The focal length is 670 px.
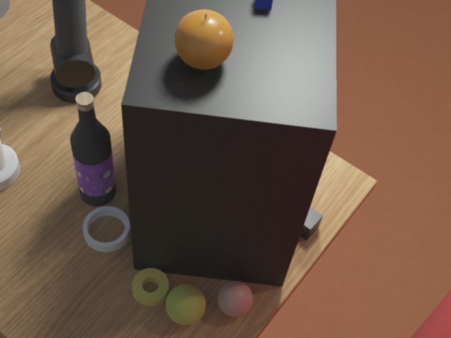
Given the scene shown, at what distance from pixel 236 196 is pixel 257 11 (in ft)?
0.955

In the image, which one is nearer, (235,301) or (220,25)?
(220,25)

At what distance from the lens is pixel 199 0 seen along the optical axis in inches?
40.99

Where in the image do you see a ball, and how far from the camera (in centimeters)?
[235, 298], 123.6 centimeters

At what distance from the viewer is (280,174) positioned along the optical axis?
1.010 m

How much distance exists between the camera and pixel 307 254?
137.2cm

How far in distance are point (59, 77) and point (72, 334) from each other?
0.567m

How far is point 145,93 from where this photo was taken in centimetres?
92.5

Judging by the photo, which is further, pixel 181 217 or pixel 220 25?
pixel 181 217

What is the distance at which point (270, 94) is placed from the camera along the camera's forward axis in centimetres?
94.1

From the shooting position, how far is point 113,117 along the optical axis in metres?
1.536

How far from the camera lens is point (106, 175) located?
132.2 centimetres

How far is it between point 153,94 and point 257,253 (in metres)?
0.425

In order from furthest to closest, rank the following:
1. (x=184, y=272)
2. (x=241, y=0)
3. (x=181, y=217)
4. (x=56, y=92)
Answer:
(x=56, y=92) → (x=184, y=272) → (x=181, y=217) → (x=241, y=0)

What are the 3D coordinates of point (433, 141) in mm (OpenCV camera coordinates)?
(853, -114, 2742)

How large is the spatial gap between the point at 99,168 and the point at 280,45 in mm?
474

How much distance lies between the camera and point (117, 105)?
5.104 feet

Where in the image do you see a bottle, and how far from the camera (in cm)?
[92,155], 124.9 cm

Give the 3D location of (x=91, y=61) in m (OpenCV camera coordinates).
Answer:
(-0.295, -0.237, 1.479)
